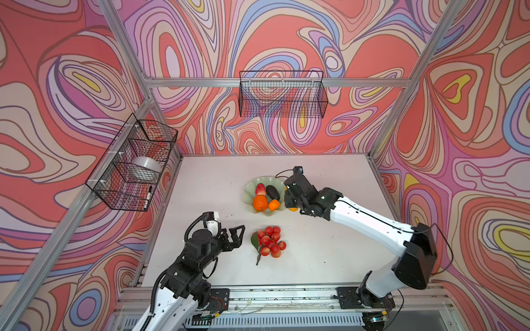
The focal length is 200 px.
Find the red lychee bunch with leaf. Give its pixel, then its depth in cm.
(267, 242), 82.5 cm
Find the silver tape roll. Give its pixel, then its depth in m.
(143, 165), 0.755 m
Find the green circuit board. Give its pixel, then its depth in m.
(198, 319), 0.721 m
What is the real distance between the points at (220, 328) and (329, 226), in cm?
58.6
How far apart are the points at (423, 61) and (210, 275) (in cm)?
117.6
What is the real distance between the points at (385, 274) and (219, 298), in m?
0.56
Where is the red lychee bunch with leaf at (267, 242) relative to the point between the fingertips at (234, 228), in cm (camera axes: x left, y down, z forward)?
-12.5, 7.0, 5.4
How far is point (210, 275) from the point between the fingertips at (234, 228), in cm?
18.1
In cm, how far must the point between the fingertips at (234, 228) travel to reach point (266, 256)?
18.6
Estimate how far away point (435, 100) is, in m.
0.81
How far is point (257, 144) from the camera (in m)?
1.23
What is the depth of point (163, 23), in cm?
76.8
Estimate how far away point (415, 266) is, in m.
0.42
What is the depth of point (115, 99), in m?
0.76
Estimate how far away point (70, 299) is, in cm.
56.8
